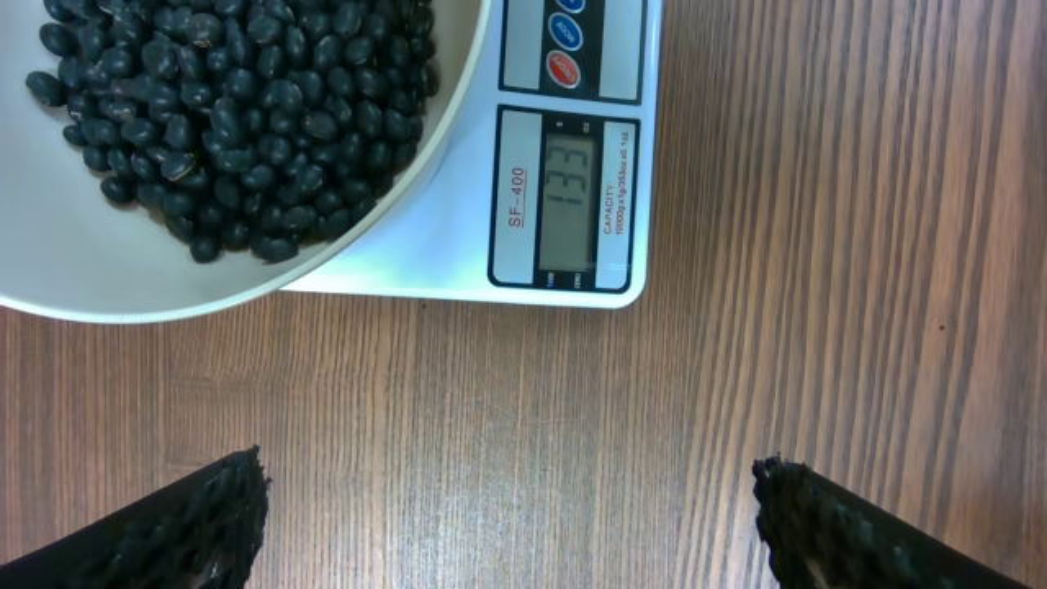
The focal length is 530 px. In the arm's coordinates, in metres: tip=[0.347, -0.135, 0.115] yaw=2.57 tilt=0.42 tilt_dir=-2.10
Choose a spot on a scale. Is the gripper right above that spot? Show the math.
Scale: at (521, 231)
Where the gripper would land: (529, 367)
Error right in the picture ≈ -0.003 m
Error up in the picture ≈ 0.054 m
Picture right, in the arm's axes = (cos(yaw), sin(yaw)) = (cos(2.57), sin(2.57)) = (-0.841, 0.541)
Picture up, in the arm's axes = (-sin(yaw), cos(yaw)) = (-0.541, -0.841)
Move = error right × picture right + error up × picture up = -0.003 × (-0.841, 0.541) + 0.054 × (-0.541, -0.841) = (-0.027, -0.047) m
Target = tip + move = (0.347, -0.135) + (-0.027, -0.047) = (0.320, -0.182) m
Length of the move = √((-0.027)² + (-0.047)²) = 0.054 m
Lined up (within 0.02 m)? 0.054 ≥ 0.02, so no
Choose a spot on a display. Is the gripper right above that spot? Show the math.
Display: at (565, 256)
Where the gripper would land: (529, 367)
Error right in the picture ≈ 0.014 m
Error up in the picture ≈ 0.046 m
Picture right, in the arm's axes = (cos(yaw), sin(yaw)) = (cos(2.57), sin(2.57)) = (-0.841, 0.541)
Picture up, in the arm's axes = (-sin(yaw), cos(yaw)) = (-0.541, -0.841)
Move = error right × picture right + error up × picture up = 0.014 × (-0.841, 0.541) + 0.046 × (-0.541, -0.841) = (-0.037, -0.031) m
Target = tip + move = (0.347, -0.135) + (-0.037, -0.031) = (0.310, -0.166) m
Length of the move = √((-0.037)² + (-0.031)²) = 0.048 m
Lined up (within 0.02 m)? 0.048 ≥ 0.02, so no
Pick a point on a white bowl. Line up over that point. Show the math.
White bowl: at (95, 267)
Where the gripper would land: (529, 367)
Error right in the picture ≈ -0.118 m
Error up in the picture ≈ 0.039 m
Picture right, in the arm's axes = (cos(yaw), sin(yaw)) = (cos(2.57), sin(2.57)) = (-0.841, 0.541)
Picture up, in the arm's axes = (-sin(yaw), cos(yaw)) = (-0.541, -0.841)
Move = error right × picture right + error up × picture up = -0.118 × (-0.841, 0.541) + 0.039 × (-0.541, -0.841) = (0.078, -0.097) m
Target = tip + move = (0.347, -0.135) + (0.078, -0.097) = (0.425, -0.232) m
Length of the move = √(0.078² + (-0.097)²) = 0.124 m
Lined up already (within 0.02 m)? 0.124 ≥ 0.02, so no
